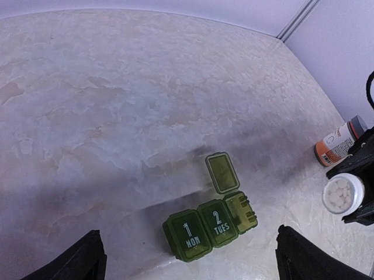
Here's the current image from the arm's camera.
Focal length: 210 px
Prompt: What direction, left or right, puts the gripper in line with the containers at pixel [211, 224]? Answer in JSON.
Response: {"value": "right"}

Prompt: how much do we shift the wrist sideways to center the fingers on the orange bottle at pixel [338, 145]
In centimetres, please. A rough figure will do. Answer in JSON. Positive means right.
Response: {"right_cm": 26}

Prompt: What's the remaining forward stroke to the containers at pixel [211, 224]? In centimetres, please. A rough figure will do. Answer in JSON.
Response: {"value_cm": 5}

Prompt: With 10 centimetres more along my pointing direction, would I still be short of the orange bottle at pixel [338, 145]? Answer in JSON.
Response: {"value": true}

